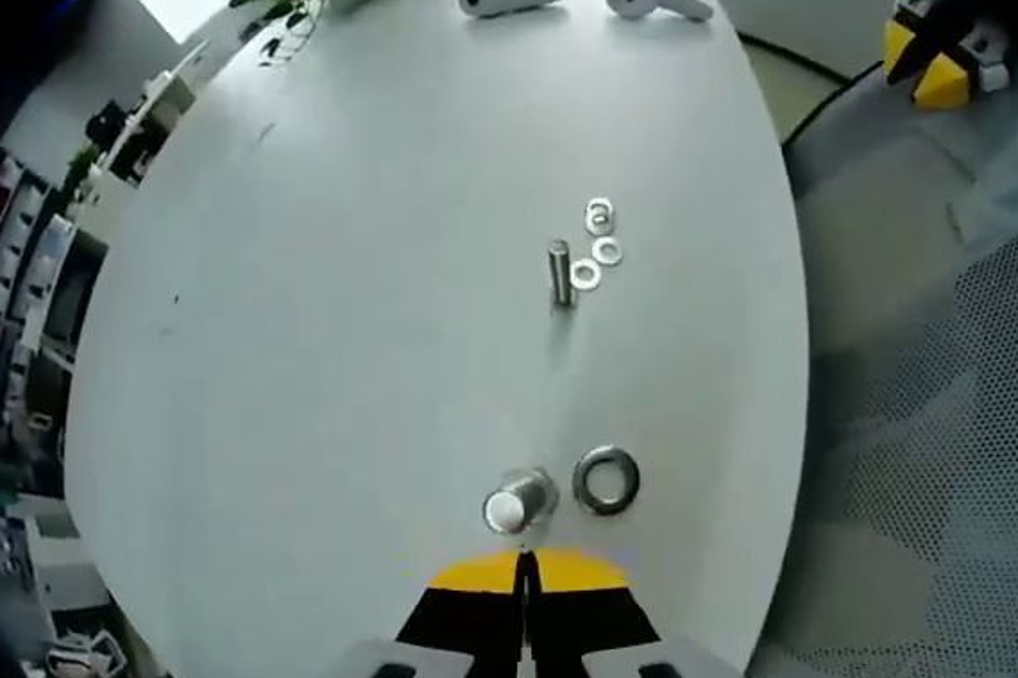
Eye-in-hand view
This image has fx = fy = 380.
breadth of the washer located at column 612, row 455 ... 3.8 cm
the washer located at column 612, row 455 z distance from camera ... 20.5 cm
